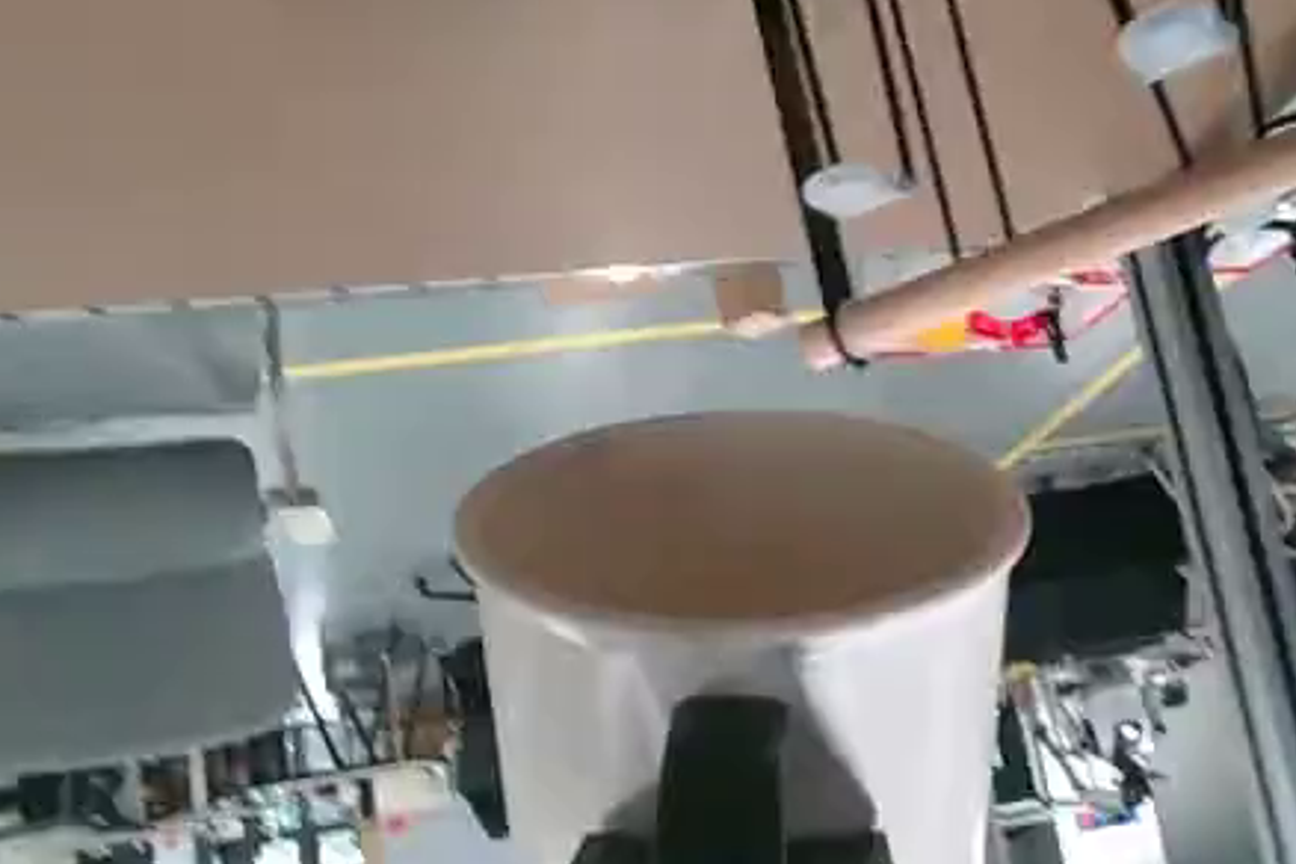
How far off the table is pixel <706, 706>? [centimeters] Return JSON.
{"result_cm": 28.2}
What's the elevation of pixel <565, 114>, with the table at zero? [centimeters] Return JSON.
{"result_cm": 0.0}
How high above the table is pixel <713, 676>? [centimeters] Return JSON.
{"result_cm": 27.9}
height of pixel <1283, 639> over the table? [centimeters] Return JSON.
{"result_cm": 26.6}
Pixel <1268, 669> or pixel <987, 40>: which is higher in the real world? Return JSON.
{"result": "pixel <1268, 669>"}
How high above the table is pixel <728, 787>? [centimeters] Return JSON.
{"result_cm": 29.2}
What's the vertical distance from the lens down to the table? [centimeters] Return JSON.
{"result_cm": 29.3}
